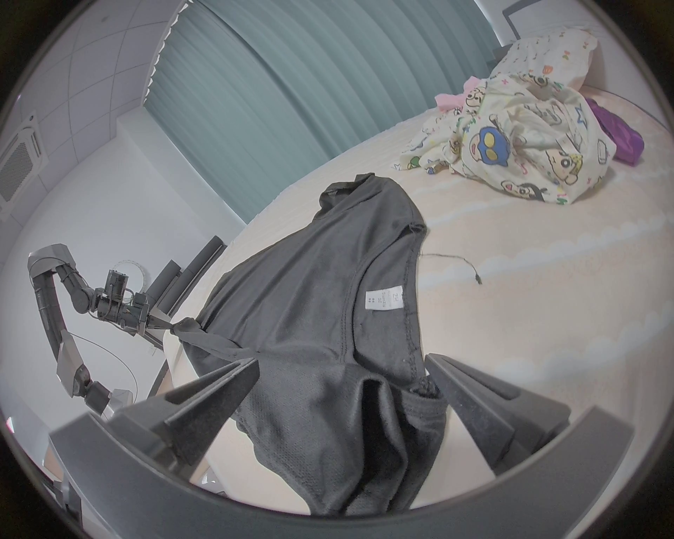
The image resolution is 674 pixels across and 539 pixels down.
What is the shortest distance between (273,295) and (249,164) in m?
2.12

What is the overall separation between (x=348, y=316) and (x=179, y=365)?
1.482 ft

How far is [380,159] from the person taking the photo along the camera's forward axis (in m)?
0.47

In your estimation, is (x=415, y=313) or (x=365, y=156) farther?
(x=365, y=156)

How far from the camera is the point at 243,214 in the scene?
7.864ft

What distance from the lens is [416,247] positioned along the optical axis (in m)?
0.17

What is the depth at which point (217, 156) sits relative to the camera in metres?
1.71

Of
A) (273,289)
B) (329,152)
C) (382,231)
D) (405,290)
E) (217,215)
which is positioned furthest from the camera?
(217,215)

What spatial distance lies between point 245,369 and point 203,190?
2.85 m

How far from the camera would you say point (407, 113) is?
1037 millimetres

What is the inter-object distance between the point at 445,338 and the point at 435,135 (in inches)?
11.31

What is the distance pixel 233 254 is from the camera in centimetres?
74.4

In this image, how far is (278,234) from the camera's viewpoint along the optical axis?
0.50m

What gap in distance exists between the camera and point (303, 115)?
1.24 m

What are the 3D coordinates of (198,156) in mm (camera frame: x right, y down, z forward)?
(-1759, -1440, 1731)

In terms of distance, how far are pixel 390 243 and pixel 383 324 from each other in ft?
0.30

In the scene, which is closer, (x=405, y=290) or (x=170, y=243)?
(x=405, y=290)

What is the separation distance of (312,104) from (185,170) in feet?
6.33

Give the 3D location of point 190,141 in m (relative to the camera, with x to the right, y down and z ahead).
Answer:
(-1.806, -1.586, 1.568)

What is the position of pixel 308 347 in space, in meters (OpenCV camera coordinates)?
(-0.025, 0.070, 0.153)

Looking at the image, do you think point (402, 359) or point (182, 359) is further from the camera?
point (182, 359)

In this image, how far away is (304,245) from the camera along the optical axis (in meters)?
0.30

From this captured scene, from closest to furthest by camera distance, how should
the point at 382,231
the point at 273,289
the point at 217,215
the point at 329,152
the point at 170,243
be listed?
the point at 382,231 < the point at 273,289 < the point at 329,152 < the point at 170,243 < the point at 217,215
